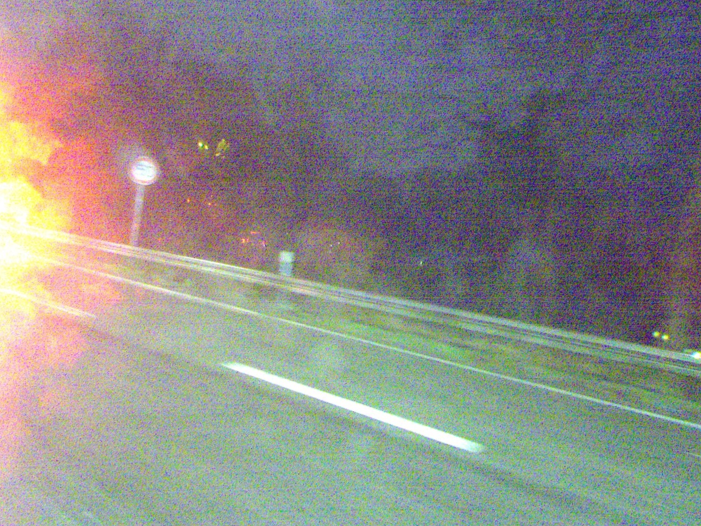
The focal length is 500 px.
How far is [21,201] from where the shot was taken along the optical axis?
25.5 m

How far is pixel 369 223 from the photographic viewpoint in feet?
79.1

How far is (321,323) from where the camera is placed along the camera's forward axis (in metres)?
9.92

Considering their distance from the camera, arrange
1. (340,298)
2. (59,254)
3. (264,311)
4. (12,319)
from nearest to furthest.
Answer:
(12,319) < (340,298) < (264,311) < (59,254)

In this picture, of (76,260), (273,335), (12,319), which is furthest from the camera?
(76,260)

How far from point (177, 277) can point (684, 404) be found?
12812 mm

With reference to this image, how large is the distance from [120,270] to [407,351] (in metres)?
9.33

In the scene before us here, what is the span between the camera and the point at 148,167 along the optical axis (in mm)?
14745

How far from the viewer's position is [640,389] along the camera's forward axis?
7.09 metres

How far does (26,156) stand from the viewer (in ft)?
92.5

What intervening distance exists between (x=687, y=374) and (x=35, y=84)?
30951mm

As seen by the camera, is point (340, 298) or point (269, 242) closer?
point (340, 298)

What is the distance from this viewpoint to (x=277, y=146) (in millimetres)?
17096

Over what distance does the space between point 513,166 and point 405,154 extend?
6081 millimetres

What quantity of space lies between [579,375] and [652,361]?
1.20m

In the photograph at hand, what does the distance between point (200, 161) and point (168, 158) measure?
6728 mm

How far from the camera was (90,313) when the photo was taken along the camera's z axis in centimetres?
834

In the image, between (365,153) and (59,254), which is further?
(365,153)

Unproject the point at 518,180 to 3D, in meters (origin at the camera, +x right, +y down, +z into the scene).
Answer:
(5.72, -2.68, 16.62)

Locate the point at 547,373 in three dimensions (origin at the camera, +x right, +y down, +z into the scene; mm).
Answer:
(3051, 1646, 7553)

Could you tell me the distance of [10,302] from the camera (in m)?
8.36

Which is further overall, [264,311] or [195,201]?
[195,201]

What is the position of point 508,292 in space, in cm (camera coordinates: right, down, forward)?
(538, 97, 1674)
